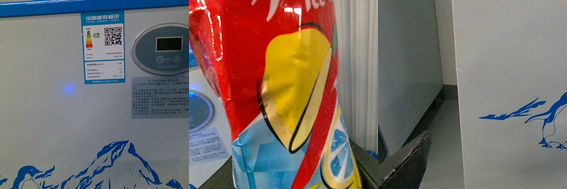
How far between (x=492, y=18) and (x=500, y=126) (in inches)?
7.54

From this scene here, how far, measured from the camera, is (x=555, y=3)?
222 mm

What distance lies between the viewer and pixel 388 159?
0.075 metres

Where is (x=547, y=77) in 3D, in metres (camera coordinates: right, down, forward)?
(0.116, -0.027, 0.271)

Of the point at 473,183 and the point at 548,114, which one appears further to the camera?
the point at 473,183

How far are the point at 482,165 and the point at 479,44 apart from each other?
269 millimetres

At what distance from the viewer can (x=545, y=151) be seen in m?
0.347

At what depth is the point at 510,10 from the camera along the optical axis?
236 mm

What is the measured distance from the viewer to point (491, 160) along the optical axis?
38.6 cm

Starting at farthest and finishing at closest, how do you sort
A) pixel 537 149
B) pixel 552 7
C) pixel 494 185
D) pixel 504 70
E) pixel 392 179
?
1. pixel 494 185
2. pixel 537 149
3. pixel 504 70
4. pixel 552 7
5. pixel 392 179

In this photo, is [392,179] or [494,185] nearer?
[392,179]

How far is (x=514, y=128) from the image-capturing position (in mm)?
335

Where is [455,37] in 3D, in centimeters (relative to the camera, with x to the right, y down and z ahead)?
(-2.4, -8.3, 27.0)

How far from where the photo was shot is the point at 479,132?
14.10 inches

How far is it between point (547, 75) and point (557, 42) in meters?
0.051

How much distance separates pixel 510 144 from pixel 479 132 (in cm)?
6.8

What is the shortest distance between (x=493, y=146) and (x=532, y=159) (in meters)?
0.087

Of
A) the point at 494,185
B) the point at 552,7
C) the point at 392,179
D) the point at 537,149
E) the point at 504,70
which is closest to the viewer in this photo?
the point at 392,179

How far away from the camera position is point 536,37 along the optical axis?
246 millimetres

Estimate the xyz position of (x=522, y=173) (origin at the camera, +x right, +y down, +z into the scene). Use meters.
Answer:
(0.112, 0.177, 0.388)

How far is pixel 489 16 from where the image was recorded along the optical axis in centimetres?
24.5

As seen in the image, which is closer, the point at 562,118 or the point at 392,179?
the point at 392,179

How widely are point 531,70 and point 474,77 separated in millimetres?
92
